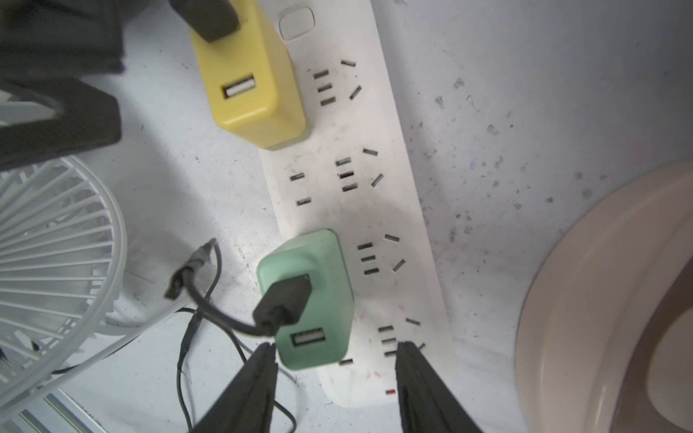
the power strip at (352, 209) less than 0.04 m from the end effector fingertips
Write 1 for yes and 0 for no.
0
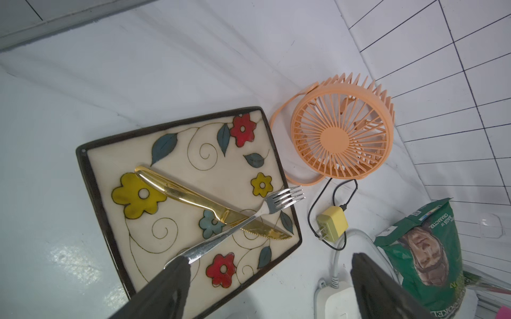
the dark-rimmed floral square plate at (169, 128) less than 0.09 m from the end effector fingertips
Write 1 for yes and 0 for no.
0
